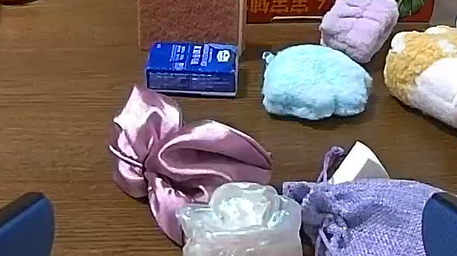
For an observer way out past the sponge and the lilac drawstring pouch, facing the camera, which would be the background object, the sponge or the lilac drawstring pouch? the lilac drawstring pouch
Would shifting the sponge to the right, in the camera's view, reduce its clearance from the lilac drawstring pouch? yes
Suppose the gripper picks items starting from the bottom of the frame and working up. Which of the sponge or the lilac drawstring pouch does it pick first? the lilac drawstring pouch
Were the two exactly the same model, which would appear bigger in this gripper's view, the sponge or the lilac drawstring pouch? the lilac drawstring pouch
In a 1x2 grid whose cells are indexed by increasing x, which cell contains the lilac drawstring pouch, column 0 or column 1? column 1
